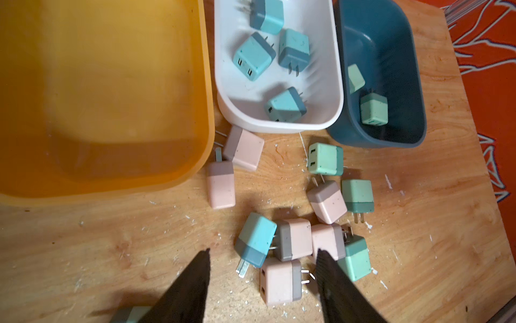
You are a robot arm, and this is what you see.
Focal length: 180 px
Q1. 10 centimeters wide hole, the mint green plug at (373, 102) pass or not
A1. Yes

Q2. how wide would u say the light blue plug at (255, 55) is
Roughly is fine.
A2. 5 centimeters

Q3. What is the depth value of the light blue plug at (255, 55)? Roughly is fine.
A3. 24 centimeters

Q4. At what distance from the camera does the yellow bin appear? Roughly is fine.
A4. 19 centimeters

